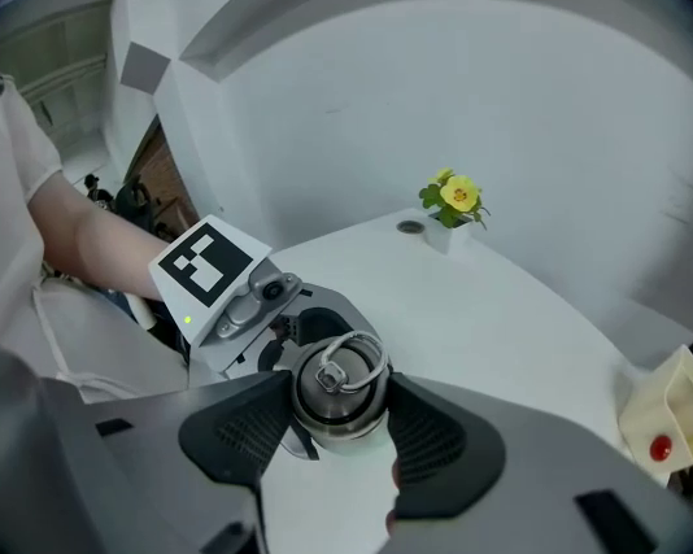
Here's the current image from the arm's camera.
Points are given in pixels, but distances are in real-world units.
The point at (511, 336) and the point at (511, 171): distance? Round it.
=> 46cm.
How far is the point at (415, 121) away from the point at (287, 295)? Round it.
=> 59cm.
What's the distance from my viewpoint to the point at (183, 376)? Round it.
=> 23cm.
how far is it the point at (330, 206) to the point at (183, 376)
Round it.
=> 75cm.
